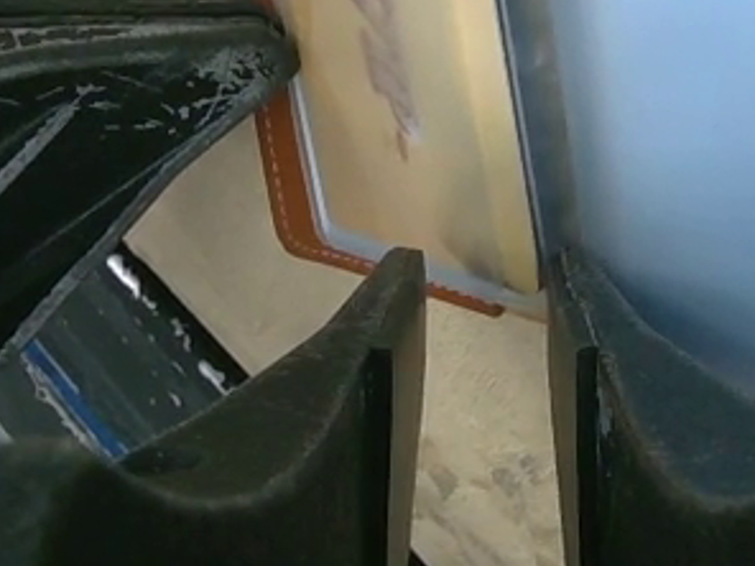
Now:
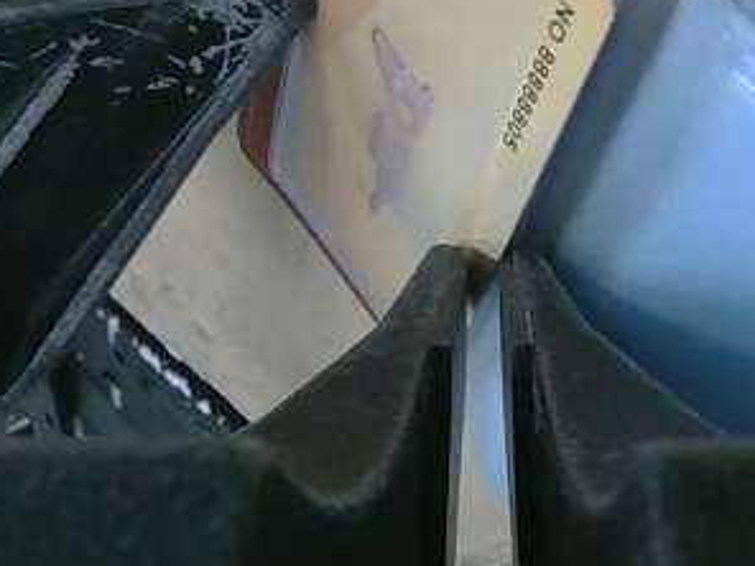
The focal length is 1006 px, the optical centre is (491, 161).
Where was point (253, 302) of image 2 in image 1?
hidden
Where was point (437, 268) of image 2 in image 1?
on the gripper
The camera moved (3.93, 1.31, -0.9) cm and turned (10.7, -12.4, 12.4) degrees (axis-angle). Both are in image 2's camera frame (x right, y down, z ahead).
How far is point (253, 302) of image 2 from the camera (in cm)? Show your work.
Match in image 1: hidden, so can't triangulate
Estimated depth ≈ 23.5 cm
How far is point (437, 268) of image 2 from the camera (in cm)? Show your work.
Match in image 1: it moves with the camera, so can't triangulate
Estimated depth ≈ 13.2 cm
